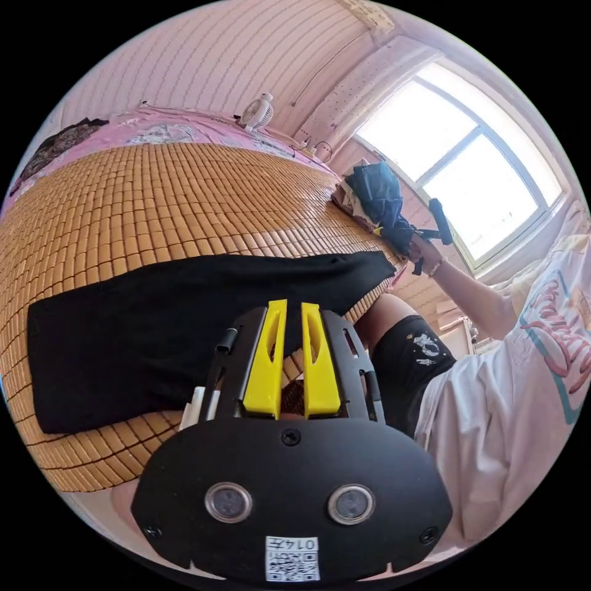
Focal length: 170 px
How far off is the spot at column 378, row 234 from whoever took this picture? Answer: About 74.5 cm.
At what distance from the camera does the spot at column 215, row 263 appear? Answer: About 24.0 cm.
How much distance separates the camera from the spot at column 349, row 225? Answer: About 63.7 cm.
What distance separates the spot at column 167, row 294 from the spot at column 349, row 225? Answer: About 65.5 cm.
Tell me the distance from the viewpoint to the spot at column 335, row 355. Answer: About 8.1 cm.
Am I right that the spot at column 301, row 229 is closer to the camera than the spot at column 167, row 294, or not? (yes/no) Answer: No.
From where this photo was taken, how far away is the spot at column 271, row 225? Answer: About 37.8 cm.
